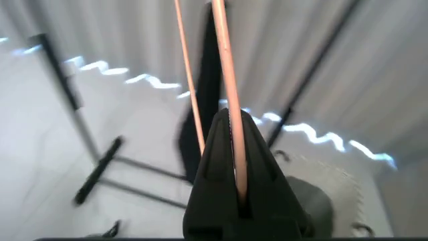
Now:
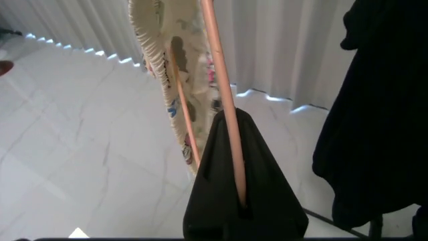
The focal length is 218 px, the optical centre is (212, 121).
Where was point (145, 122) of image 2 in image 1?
[10, 107]
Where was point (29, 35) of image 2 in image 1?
out of view
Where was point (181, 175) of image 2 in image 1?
[58, 162]
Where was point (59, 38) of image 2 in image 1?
out of view
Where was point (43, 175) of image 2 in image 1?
out of view
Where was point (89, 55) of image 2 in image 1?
out of view
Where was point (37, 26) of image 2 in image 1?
out of view
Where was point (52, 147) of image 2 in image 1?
out of view
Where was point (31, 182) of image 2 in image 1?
out of view
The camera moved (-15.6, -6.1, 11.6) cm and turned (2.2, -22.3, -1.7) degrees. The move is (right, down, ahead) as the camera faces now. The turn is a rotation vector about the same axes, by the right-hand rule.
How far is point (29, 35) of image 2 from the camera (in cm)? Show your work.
Match in image 1: out of view, so can't triangulate
Estimated depth ≈ 261.5 cm
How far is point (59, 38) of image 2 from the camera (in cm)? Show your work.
Match in image 1: out of view, so can't triangulate
Estimated depth ≈ 238.5 cm
